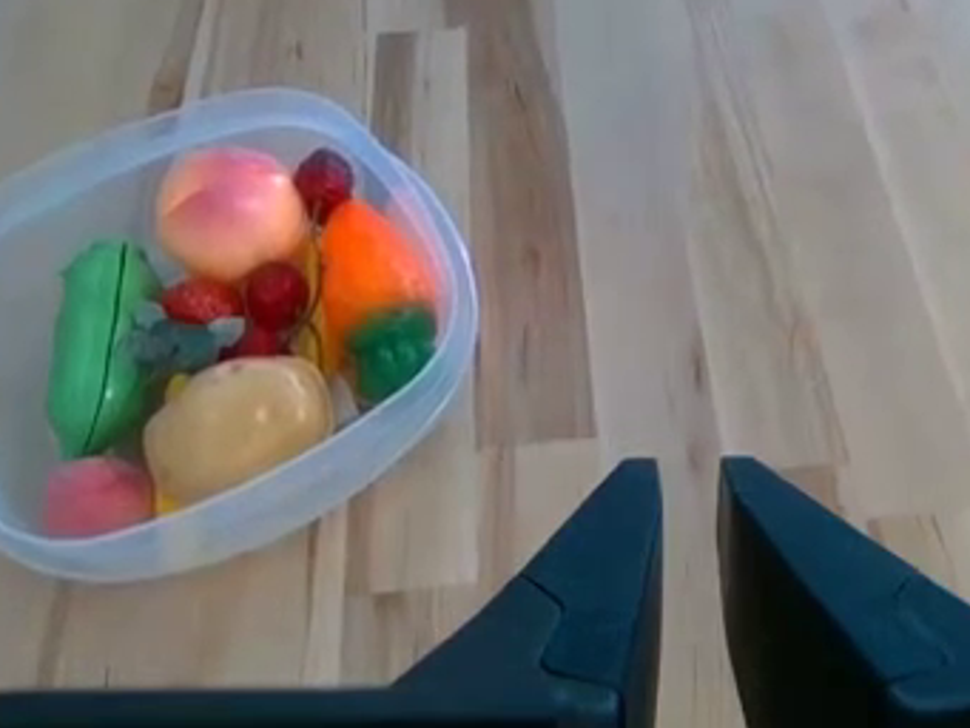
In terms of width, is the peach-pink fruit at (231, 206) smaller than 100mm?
Yes
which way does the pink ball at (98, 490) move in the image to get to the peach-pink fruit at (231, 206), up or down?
Up
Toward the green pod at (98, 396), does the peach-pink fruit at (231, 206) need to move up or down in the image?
Down
